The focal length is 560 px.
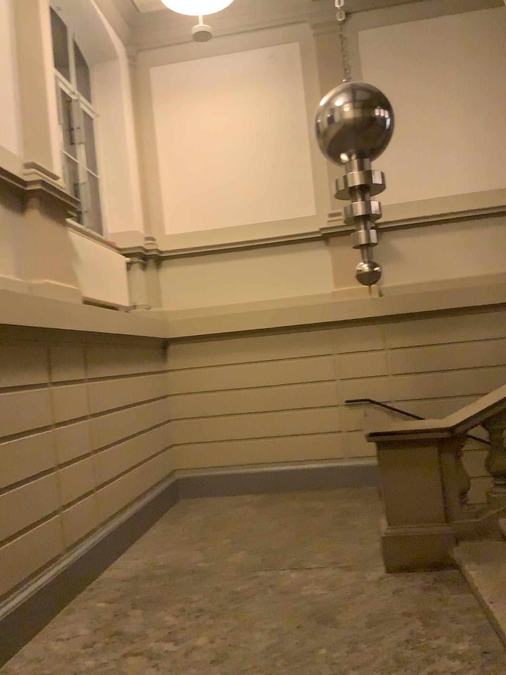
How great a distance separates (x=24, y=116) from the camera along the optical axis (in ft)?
14.1

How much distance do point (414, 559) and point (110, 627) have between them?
2.04 meters

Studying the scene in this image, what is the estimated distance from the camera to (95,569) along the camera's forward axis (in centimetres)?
436

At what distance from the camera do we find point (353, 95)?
13.0ft

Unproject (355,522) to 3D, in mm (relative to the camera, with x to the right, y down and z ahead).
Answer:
(905, 1670, 4879)

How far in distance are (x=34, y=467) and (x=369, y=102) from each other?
3430 millimetres

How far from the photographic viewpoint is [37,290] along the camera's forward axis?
4273 millimetres

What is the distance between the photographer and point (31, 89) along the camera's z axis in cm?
441

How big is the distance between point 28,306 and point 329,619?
9.10ft

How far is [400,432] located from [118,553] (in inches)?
99.9

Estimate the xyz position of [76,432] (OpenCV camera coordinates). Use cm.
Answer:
(-140, 81, 447)

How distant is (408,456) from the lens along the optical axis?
3947 mm

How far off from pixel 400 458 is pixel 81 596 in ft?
8.00

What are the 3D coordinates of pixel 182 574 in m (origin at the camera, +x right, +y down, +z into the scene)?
(-0.51, 1.80, 4.12)

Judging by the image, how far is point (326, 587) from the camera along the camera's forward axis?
12.0 feet

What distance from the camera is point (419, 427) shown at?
400 cm

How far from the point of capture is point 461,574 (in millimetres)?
3516

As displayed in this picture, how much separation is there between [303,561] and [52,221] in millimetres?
3288
